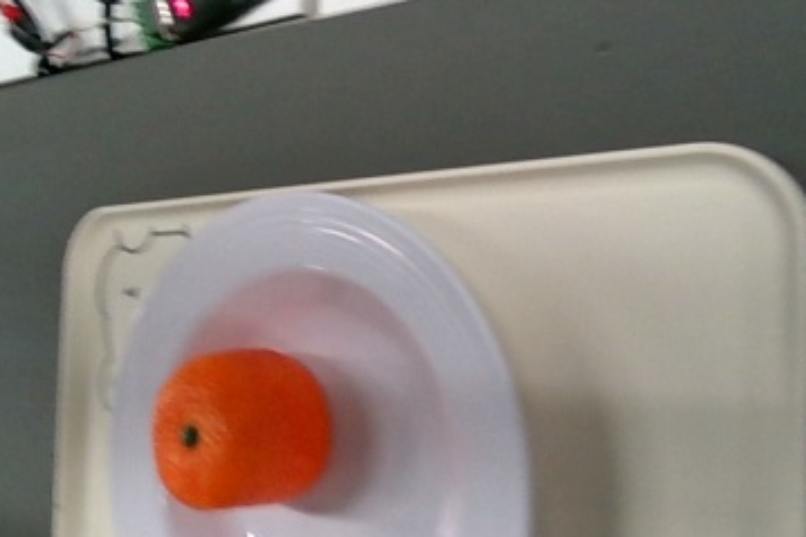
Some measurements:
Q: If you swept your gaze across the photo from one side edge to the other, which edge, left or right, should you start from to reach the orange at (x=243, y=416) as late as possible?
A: Right.
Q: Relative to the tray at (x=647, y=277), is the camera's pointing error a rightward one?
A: No.
